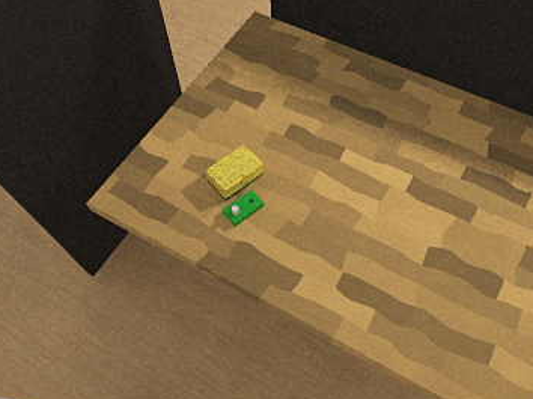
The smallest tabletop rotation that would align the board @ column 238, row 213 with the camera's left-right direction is 39 degrees.
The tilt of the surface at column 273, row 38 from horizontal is 0 degrees.
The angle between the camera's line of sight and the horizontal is 61 degrees.
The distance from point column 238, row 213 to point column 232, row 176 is 0.065m.
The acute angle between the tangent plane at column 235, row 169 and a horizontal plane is 1 degree.
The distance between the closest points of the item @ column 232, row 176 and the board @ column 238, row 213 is 0.016m.
